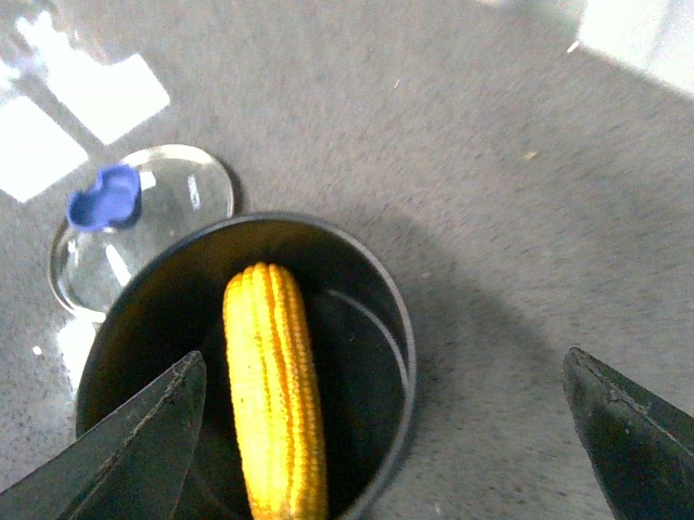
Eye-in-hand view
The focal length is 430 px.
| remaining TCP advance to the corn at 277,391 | 9.2 cm |
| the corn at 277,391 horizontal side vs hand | left |
